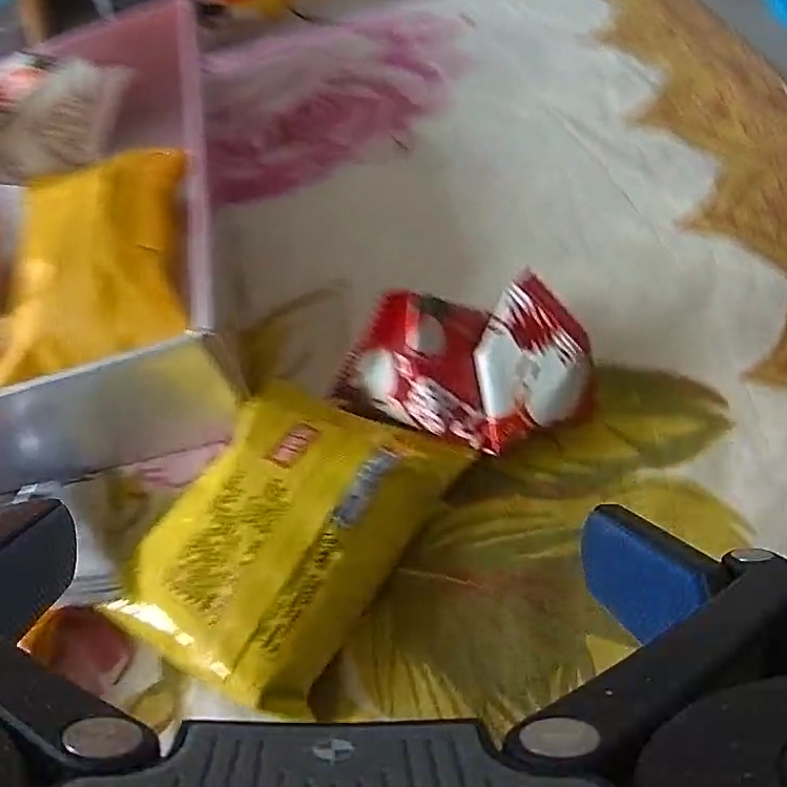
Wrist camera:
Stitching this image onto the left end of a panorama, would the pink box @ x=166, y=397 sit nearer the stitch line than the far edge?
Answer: no
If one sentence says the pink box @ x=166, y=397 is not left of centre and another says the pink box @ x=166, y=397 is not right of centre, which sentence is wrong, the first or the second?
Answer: the first
